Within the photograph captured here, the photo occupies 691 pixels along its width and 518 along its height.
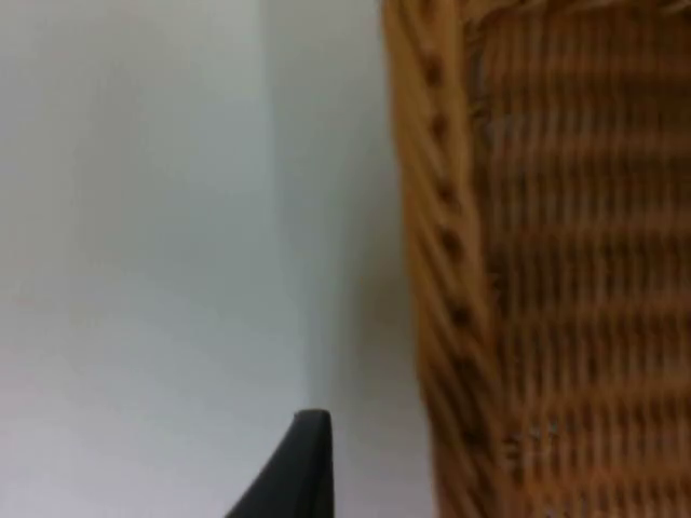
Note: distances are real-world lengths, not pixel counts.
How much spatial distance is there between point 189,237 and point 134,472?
6.3 centimetres

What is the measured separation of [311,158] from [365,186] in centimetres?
1.7

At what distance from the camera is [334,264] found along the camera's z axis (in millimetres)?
187

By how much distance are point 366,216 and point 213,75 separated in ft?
0.193

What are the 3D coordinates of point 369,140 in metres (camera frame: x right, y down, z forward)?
(0.006, -0.038, 0.193)

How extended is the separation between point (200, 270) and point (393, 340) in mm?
58

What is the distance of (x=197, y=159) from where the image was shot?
7.27 inches

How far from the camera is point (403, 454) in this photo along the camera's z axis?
18.7cm

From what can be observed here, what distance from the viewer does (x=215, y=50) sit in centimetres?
18.9

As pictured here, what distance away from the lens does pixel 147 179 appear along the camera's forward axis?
0.182 m

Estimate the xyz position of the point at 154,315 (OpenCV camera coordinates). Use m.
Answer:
(-0.052, 0.012, 0.178)

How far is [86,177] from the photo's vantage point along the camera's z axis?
17.9cm

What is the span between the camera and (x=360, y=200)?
191 mm

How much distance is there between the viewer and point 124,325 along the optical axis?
17.7cm

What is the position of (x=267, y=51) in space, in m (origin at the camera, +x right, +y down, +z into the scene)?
(-0.024, -0.063, 0.191)

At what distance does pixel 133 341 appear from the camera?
6.96 inches

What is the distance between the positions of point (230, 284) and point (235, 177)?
0.030 meters
